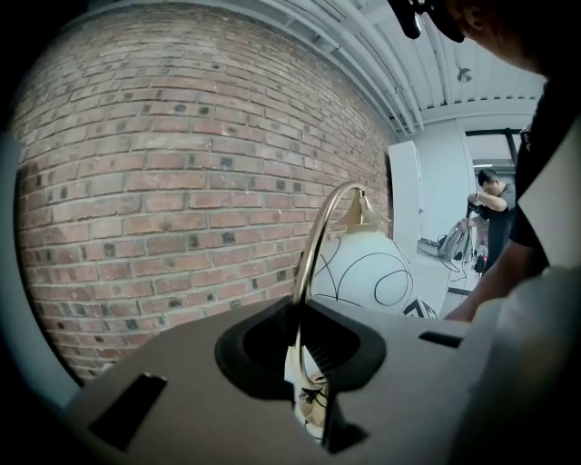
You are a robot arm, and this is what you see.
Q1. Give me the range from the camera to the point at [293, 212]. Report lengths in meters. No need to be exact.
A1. 0.54 meters or so.

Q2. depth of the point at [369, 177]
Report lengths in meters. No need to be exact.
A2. That's 0.93 meters.

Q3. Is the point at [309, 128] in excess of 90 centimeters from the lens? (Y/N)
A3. N.

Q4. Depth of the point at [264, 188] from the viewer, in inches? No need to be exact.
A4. Approximately 18 inches.

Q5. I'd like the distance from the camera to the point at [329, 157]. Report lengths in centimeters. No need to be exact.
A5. Roughly 65 centimeters.

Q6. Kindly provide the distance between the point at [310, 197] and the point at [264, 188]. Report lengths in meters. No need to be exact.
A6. Around 0.21 meters, point to point.

